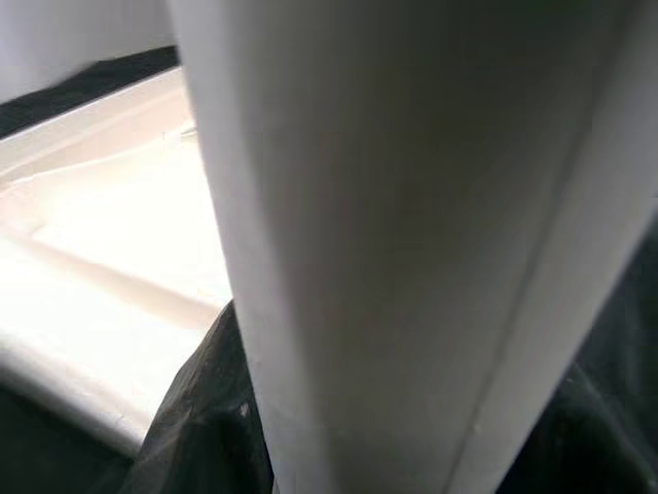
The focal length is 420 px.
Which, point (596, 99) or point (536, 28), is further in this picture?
point (596, 99)

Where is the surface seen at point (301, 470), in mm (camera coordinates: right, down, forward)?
(-4, 34, 62)

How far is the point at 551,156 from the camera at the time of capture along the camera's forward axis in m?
0.050

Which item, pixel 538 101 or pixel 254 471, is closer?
pixel 538 101

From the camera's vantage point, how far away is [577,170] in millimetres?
79

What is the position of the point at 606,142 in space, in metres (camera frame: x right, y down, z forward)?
(0.050, -0.018, 0.075)

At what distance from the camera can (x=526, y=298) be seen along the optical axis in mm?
82

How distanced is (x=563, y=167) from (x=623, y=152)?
0.023 m

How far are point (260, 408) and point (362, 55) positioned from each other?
50mm

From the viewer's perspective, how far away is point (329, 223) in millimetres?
42

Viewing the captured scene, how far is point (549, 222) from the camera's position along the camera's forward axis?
0.083m

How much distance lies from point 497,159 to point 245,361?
44 mm

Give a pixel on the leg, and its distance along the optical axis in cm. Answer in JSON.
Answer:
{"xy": [411, 225], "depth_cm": 4.1}

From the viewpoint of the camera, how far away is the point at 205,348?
0.072m

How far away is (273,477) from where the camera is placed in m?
0.067

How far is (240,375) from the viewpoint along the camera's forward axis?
0.198ft

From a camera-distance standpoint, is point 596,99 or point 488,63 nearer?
point 488,63

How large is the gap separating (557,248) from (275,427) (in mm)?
76
